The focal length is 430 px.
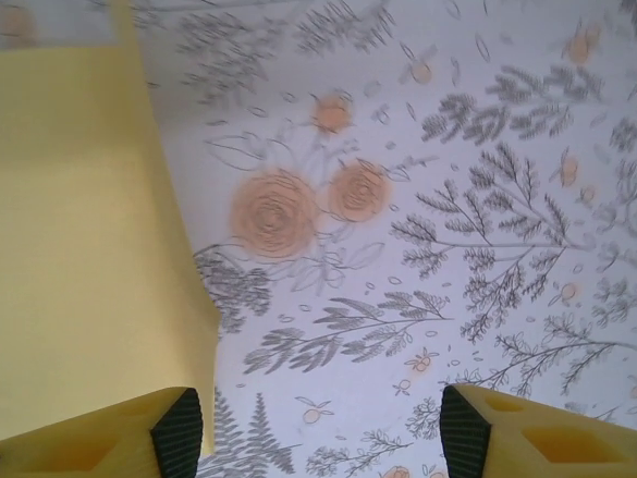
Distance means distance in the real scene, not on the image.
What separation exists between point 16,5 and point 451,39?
186mm

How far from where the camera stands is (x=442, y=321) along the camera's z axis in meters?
0.225

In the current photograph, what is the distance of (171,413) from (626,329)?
27.9 cm

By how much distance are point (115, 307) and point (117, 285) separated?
0.010m

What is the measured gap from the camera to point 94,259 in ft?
0.598

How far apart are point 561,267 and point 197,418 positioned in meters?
0.221

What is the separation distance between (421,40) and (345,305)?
0.434 feet

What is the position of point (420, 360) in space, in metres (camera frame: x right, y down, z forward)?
(0.055, 0.065, 0.226)

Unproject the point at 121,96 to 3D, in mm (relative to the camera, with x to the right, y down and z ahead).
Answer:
(-82, -60, 176)

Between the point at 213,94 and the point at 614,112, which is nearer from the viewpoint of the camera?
the point at 213,94

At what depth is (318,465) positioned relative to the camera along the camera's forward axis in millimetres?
220

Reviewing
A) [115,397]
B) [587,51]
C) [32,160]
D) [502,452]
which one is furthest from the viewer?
[587,51]

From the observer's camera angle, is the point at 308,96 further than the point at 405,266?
No

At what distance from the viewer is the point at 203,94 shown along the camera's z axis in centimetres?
18.4

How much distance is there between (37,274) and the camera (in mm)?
178

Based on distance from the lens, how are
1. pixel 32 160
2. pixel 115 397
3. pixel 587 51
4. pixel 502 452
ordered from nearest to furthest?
1. pixel 502 452
2. pixel 32 160
3. pixel 115 397
4. pixel 587 51

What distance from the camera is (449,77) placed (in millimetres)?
208

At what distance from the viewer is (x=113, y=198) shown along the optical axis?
7.13 inches

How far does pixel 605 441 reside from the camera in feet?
0.211

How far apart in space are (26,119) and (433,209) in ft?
0.609

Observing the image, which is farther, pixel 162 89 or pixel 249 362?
pixel 249 362

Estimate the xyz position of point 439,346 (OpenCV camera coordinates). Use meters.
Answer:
(0.065, 0.058, 0.227)

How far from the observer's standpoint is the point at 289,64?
190 millimetres
